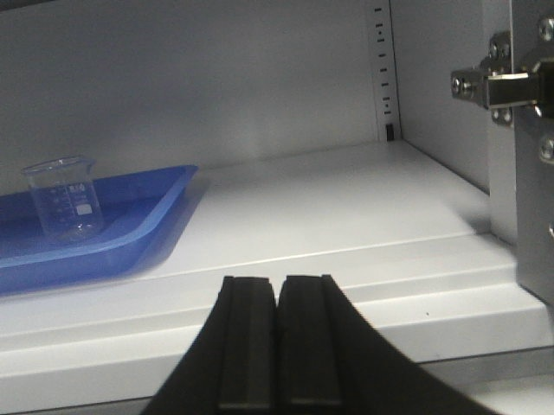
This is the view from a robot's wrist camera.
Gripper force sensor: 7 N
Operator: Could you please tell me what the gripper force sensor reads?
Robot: The gripper force sensor reads 7 N.
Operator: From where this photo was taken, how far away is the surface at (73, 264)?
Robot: Approximately 30.3 cm.
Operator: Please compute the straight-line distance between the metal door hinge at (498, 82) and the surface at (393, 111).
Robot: approx 44.0 cm
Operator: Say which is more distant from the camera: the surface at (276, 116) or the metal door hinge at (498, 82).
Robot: The surface at (276, 116) is further.
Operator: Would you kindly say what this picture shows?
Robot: It shows a clear beaker in a blue tray on a white cabinet shelf, with a metal hinge on the right and dark gripper fingers in front.
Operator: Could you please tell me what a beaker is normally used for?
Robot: Holding, mixing and roughly measuring liquids.
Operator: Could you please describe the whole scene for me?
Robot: The view looks into a white cabinet or shelf space, with a blue tray on the left holding a clear beaker with white markings. A metal hinge is mounted at the right side. The dark gripper fingers appear at the bottom centre of the picture.
